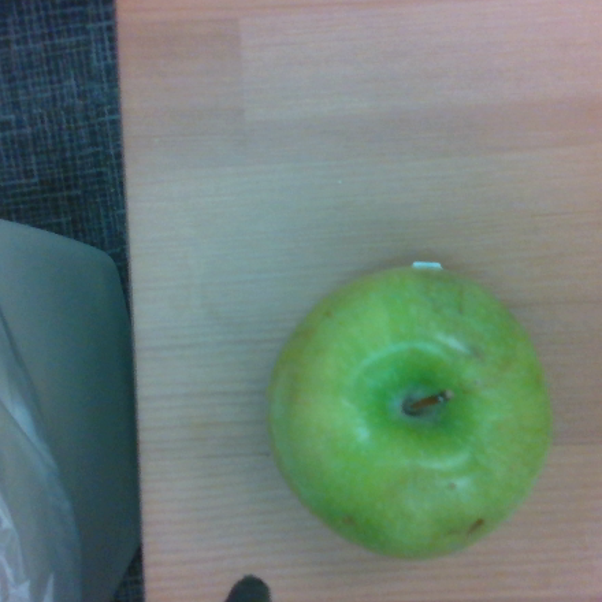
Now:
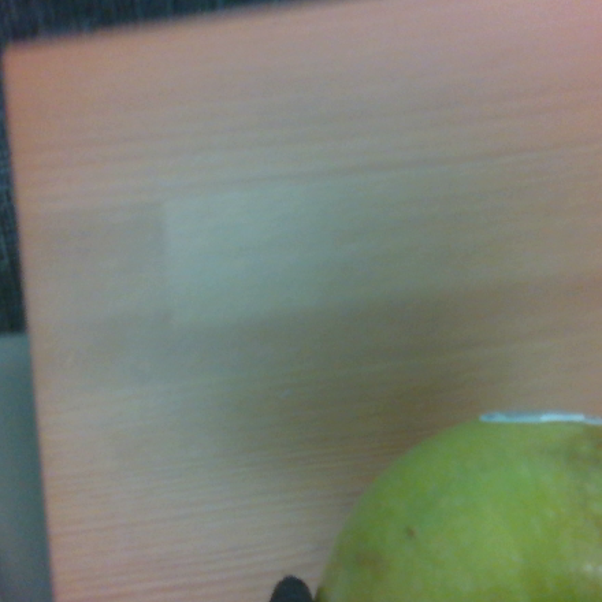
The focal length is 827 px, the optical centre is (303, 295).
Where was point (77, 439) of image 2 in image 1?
[161, 210]
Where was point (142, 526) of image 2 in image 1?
[211, 286]
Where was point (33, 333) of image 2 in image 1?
[126, 117]
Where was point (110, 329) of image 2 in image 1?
[194, 116]
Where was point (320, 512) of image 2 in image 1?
hidden
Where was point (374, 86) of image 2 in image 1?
out of view
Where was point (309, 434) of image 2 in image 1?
[356, 215]
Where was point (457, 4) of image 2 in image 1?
out of view
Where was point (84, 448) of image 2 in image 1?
[166, 217]
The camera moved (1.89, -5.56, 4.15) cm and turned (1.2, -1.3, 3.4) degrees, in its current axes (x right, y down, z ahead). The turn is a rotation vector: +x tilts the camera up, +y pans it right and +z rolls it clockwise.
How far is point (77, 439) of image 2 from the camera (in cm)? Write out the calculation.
Match in image 1: (161, 210)
Lens distortion: small
Corrected for the turn = (161, 210) rotated by (-1.2, 1.3, -3.4) degrees = (176, 236)
Parallax in y = 236 - 439 = -203 px
Pixels from centre = 236 - 295 = -59 px
Depth = (focal length · move down - pixels from centre · move ahead) / parallax = (827 · (-5.56) - (-59) · 4.15) / (-203) = (-4598.12 - (-244.85)) / (-203) = -4353.27 / (-203) = 21.4 cm
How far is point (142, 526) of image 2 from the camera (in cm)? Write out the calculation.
Match in image 1: (211, 286)
Lens distortion: small
Corrected for the turn = (211, 286) rotated by (-1.2, 1.3, -3.4) degrees = (230, 308)
Parallax in y = 308 - 526 = -218 px
Pixels from centre = 308 - 295 = 13 px
Depth = (focal length · move down - pixels from centre · move ahead) / parallax = (827 · (-5.56) - 13 · 4.15) / (-218) = (-4598.12 - 53.95) / (-218) = -4652.07 / (-218) = 21.3 cm
